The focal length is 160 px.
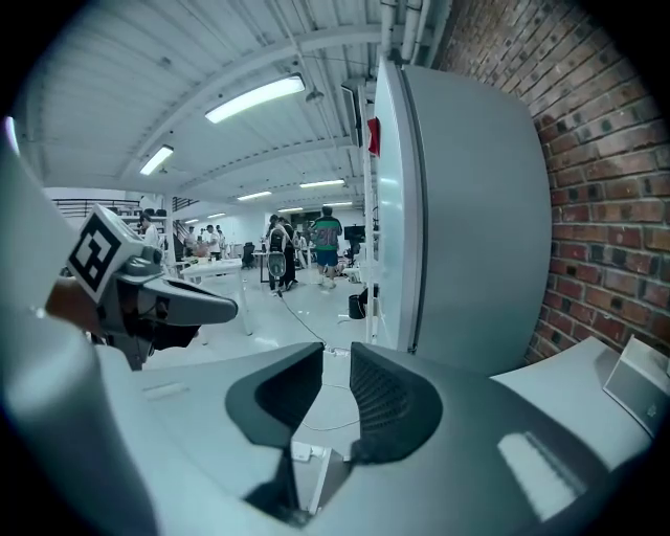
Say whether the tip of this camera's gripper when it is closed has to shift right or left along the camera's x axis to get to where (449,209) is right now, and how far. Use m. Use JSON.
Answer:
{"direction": "right", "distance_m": 0.258}

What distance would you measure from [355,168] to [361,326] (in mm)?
3700

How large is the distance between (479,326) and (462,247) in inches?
9.15

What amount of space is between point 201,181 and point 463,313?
16.205 feet

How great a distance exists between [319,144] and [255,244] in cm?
268.9

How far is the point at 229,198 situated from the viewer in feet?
11.245

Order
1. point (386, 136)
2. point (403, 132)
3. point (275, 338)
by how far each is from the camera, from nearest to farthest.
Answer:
point (403, 132)
point (386, 136)
point (275, 338)

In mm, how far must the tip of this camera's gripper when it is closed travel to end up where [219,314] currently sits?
117

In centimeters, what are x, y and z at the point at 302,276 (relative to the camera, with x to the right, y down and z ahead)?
(-84.2, 26.9, 366.8)

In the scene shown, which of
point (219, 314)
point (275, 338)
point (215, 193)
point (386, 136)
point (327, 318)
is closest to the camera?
point (219, 314)

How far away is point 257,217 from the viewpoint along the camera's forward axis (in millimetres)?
3558

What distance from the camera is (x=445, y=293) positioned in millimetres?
333

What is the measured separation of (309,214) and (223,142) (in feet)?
8.040

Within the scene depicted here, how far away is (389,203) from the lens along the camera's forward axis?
1.436 ft

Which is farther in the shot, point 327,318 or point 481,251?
point 327,318

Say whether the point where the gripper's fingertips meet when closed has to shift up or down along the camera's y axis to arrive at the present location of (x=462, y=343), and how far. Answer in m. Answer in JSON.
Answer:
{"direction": "down", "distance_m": 0.166}

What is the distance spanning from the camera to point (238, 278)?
1424mm

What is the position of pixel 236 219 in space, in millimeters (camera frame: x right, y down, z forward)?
(-2532, -1154, 3458)

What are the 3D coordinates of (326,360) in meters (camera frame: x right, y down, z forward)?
(-0.095, 0.780, 1.177)

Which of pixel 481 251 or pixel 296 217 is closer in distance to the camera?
pixel 481 251

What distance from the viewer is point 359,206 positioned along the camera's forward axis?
4103 millimetres

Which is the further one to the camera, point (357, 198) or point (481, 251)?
point (357, 198)

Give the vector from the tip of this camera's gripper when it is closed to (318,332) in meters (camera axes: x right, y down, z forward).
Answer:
(-0.194, 0.660, 1.494)

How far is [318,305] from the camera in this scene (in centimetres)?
230.1

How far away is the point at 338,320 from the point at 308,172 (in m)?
3.486

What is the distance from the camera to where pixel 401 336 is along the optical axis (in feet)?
1.179

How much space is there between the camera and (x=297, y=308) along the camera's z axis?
86.21 inches
